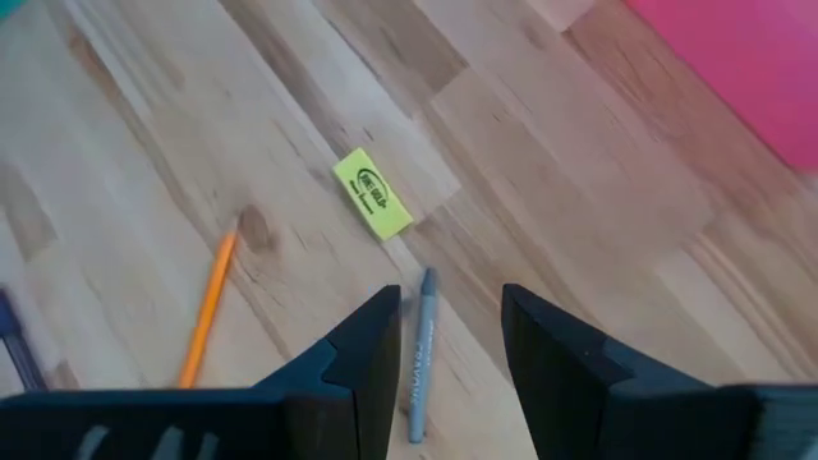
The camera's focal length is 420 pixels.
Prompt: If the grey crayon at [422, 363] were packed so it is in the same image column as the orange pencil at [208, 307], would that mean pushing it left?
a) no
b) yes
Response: b

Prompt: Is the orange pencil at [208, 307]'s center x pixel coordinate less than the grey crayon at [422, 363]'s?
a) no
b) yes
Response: b

